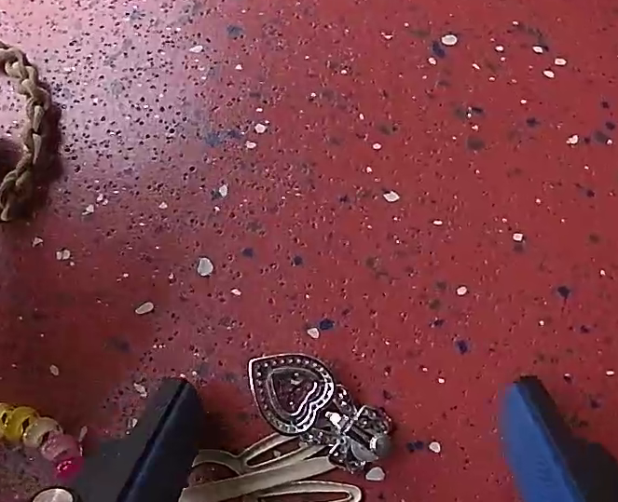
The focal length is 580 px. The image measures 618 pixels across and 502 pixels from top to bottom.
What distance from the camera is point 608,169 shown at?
13.0 cm

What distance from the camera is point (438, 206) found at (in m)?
0.132

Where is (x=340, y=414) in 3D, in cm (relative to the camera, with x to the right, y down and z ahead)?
(0.6, 3.5, 11.8)

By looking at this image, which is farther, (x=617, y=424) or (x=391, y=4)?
(x=391, y=4)

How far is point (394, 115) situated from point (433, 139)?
1.1 cm

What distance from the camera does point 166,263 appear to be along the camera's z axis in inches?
5.25

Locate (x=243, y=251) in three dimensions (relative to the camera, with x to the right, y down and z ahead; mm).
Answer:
(-15, 0, 133)

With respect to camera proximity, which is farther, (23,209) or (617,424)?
(23,209)

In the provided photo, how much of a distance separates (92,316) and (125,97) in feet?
0.190

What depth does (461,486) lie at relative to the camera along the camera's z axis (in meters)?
0.117

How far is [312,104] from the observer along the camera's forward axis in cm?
13.9

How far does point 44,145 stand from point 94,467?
0.090m

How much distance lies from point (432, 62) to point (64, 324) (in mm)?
114

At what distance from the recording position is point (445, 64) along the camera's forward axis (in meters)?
0.139

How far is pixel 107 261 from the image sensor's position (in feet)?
0.442

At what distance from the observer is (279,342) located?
12.8cm

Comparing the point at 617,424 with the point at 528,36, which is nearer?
the point at 617,424

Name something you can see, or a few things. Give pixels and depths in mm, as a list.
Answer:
- silver heart-shaped hair clip (304, 433): 118 mm
